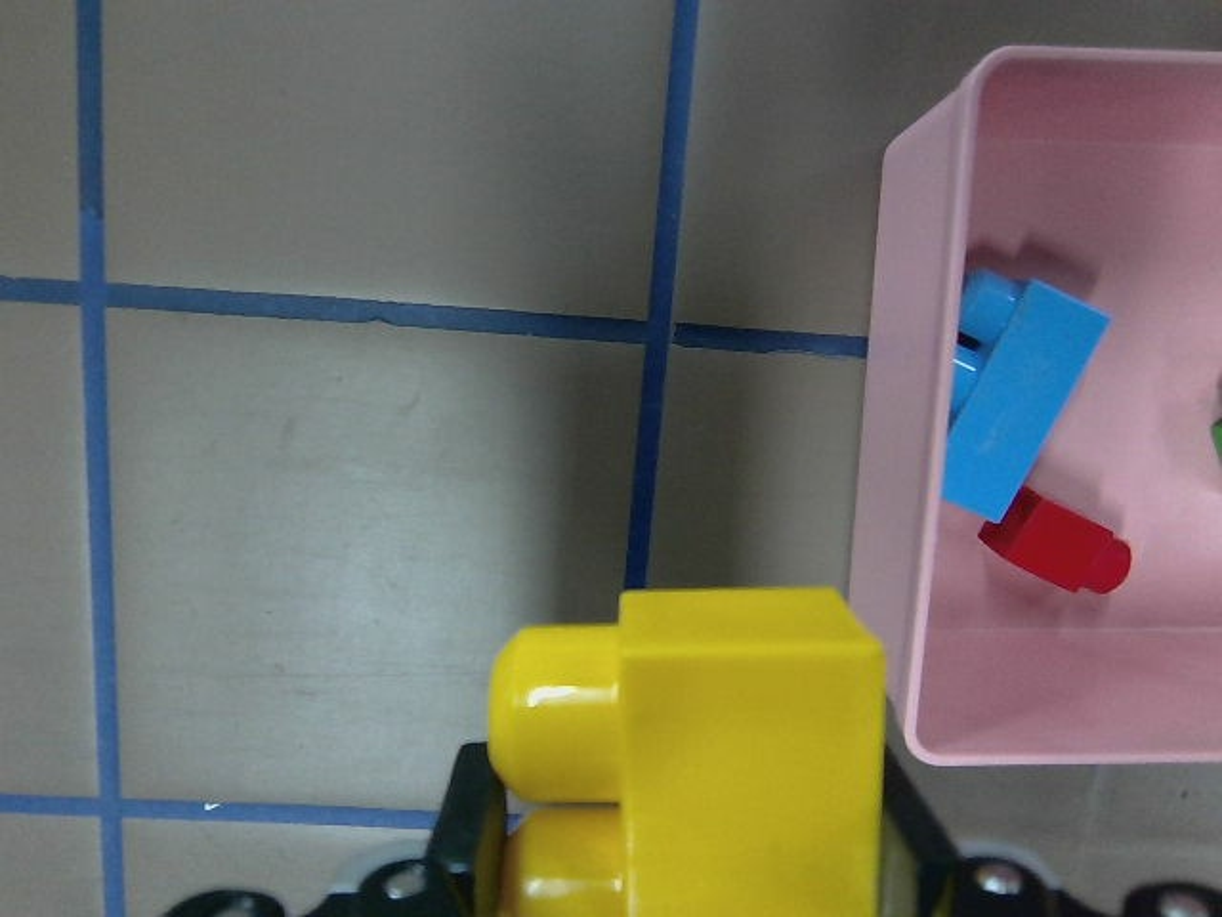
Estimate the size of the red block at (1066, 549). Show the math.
Real size ≈ 6.0 cm
Edge pixels: (1005, 518), (1123, 578)
Apparent size = sqrt((1123 - 1005)^2 + (578 - 518)^2) = 132 px
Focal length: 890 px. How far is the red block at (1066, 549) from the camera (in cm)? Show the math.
Distance from the camera = focal length * real size / apparent size = 890 * 6.0 / 132 = 40.5 cm
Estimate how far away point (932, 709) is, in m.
0.35
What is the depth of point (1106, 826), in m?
0.45
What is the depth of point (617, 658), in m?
0.13
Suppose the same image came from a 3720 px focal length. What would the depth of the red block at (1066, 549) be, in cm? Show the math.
Distance from the camera = focal length * real size / apparent size = 3720 * 6.0 / 132 = 169.1 cm
